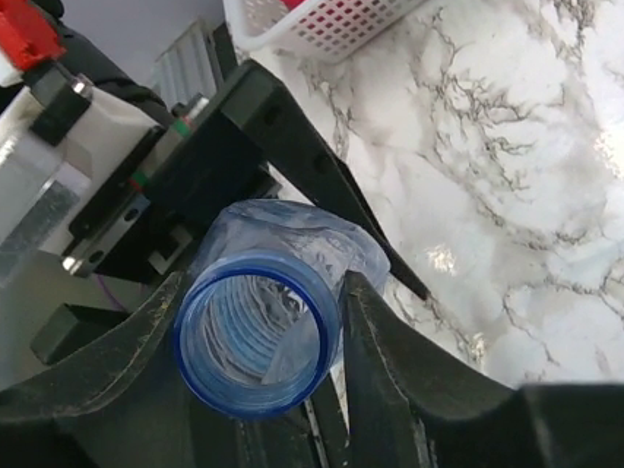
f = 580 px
Q: Give the lateral move that would center the gripper on the bottle @ (256, 326).
A: Left 0.3 cm
